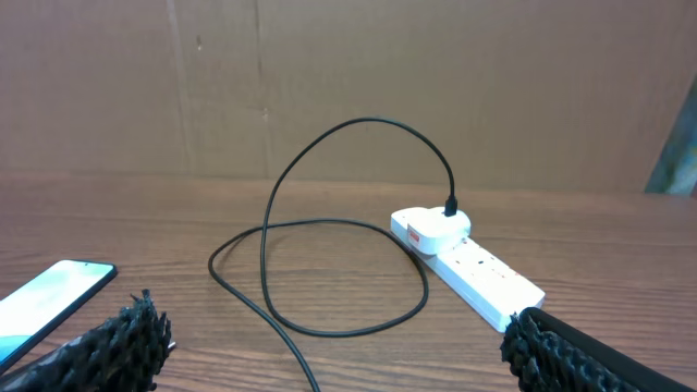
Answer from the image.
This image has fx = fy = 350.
claw tip to the phone at pixel (x=47, y=299) distance: 15.5 inches
